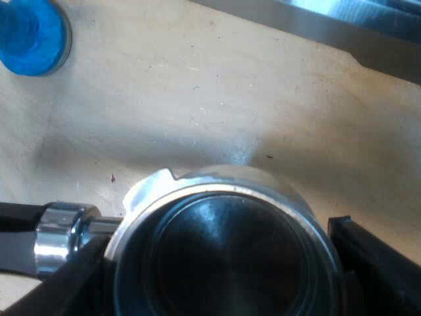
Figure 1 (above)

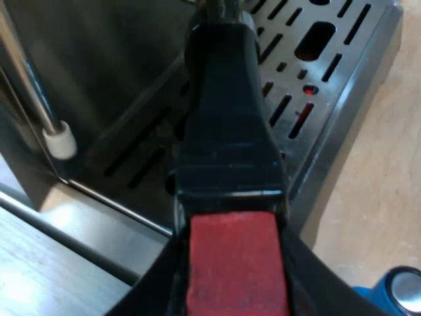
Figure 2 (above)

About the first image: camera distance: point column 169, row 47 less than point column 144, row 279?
No.
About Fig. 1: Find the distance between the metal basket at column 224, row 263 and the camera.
Measured from the camera, the metal basket at column 224, row 263 is 11.7 cm away.
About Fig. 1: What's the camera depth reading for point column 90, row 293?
The camera is separated from point column 90, row 293 by 8.8 cm.
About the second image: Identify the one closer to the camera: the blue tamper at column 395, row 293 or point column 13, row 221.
Between the blue tamper at column 395, row 293 and point column 13, row 221, the one closer to the camera is the blue tamper at column 395, row 293.
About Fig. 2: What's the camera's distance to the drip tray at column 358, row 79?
In camera coordinates, the drip tray at column 358, row 79 has a depth of 27.9 cm.
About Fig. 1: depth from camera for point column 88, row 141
Point column 88, row 141 sits 26.4 cm from the camera.
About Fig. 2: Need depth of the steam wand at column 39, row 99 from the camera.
The camera sees the steam wand at column 39, row 99 at a depth of 17.5 cm.
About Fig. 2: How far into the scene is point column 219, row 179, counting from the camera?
The scene depth at point column 219, row 179 is 9.1 cm.
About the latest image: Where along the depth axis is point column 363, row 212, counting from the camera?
Point column 363, row 212 lies at roughly 27.9 cm from the camera.
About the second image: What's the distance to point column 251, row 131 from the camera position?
As far as I can tell, point column 251, row 131 is 10.2 cm from the camera.
